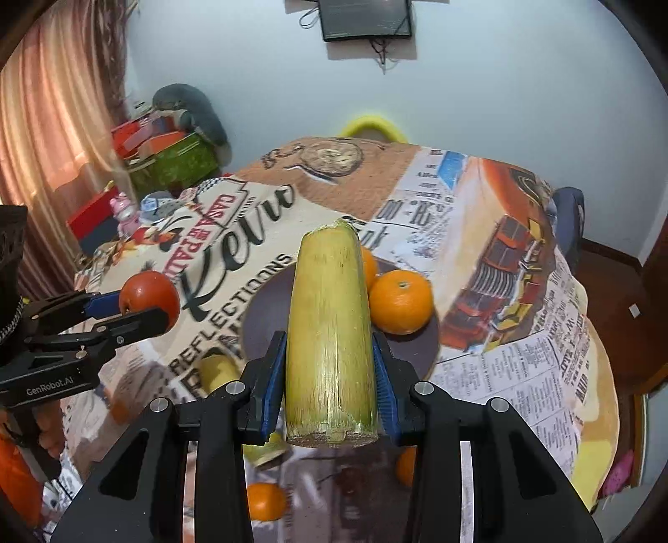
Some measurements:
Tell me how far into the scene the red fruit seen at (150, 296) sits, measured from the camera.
roughly 14.1 cm
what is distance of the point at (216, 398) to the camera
roughly 7.0 cm
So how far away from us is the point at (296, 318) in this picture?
roughly 10.7 cm
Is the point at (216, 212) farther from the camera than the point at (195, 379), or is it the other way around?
the point at (216, 212)
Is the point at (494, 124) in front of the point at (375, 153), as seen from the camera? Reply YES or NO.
NO
